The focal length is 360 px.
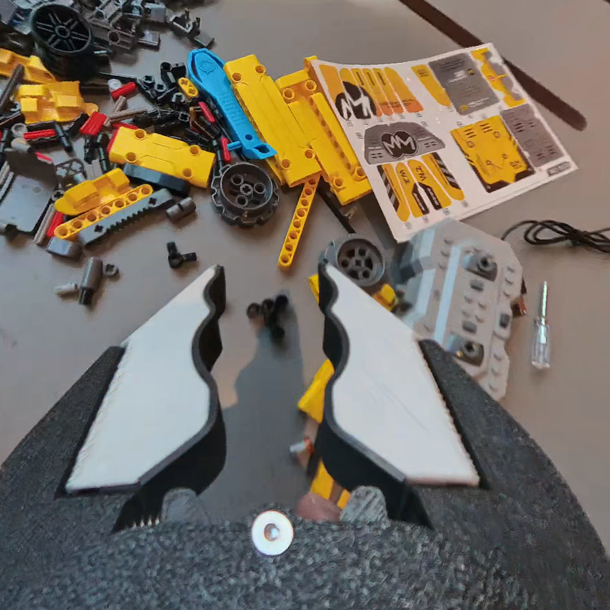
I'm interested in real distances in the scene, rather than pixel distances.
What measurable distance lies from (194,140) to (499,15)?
0.304 metres

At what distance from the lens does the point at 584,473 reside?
0.229 meters

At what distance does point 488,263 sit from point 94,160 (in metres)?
0.228

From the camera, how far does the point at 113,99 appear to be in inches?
8.23

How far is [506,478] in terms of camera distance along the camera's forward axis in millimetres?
67

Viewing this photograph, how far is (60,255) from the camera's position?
174 mm

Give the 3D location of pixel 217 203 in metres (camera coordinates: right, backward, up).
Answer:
(-0.052, -0.203, 0.059)

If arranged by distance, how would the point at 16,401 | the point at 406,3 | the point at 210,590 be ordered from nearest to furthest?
1. the point at 210,590
2. the point at 16,401
3. the point at 406,3

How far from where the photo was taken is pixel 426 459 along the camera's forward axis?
0.225ft

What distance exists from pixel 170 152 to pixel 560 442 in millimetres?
290

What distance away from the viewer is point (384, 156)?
0.785ft

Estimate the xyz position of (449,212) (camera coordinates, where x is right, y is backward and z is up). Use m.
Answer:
(0.096, -0.252, 0.063)

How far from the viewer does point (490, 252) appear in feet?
0.679

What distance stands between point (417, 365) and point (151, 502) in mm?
65

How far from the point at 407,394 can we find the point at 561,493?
0.097ft

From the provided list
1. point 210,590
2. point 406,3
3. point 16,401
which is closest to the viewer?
point 210,590

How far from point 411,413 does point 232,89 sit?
0.225 meters

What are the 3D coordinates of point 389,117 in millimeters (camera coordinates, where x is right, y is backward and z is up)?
(57, -254, 131)

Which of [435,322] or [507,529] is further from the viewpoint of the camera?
[435,322]

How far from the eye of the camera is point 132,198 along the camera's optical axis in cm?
19.4

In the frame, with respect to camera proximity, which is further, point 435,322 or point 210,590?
point 435,322

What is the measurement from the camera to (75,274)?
178 millimetres

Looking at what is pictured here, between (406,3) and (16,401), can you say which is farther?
(406,3)
